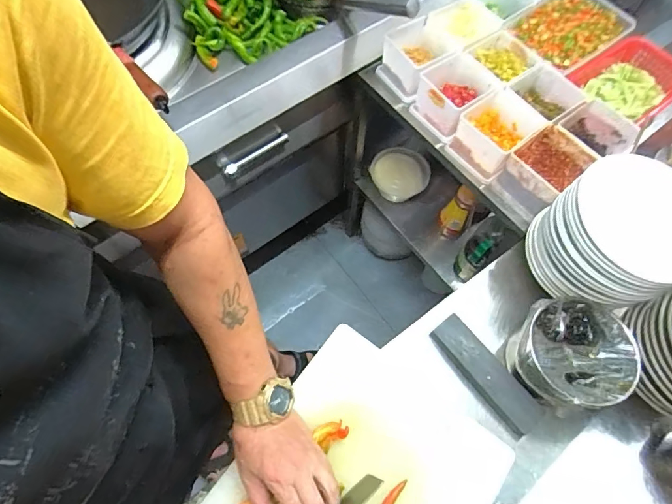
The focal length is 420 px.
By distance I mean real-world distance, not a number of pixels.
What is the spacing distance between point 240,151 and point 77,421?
69.7cm

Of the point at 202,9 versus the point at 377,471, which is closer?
the point at 377,471

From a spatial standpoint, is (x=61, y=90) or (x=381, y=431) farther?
(x=381, y=431)

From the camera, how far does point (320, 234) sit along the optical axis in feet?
5.314

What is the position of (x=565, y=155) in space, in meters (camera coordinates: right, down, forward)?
(0.406, -0.170, 0.736)

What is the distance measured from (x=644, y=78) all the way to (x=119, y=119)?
969 mm

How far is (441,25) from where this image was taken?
0.892 metres

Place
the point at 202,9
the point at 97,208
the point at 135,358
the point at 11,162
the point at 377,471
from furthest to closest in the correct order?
1. the point at 202,9
2. the point at 377,471
3. the point at 135,358
4. the point at 97,208
5. the point at 11,162

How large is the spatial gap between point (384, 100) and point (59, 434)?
2.642 ft

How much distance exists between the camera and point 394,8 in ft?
2.510

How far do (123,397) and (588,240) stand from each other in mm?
638

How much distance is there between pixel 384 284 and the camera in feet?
5.140

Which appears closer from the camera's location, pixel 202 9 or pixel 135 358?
pixel 135 358

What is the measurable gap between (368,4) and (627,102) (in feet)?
1.765

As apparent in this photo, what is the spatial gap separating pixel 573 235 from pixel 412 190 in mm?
578

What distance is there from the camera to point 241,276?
46.1 centimetres

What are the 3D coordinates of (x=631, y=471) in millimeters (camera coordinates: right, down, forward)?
(445, 331, 628)

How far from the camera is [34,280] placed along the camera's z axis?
0.233 meters

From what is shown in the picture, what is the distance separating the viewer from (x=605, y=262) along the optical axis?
0.611 metres

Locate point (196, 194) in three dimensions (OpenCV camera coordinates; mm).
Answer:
(-132, -54, 396)

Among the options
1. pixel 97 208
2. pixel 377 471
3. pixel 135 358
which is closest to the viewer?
pixel 97 208

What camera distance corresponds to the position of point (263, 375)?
48.8cm

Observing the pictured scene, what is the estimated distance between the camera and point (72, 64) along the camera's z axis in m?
0.233
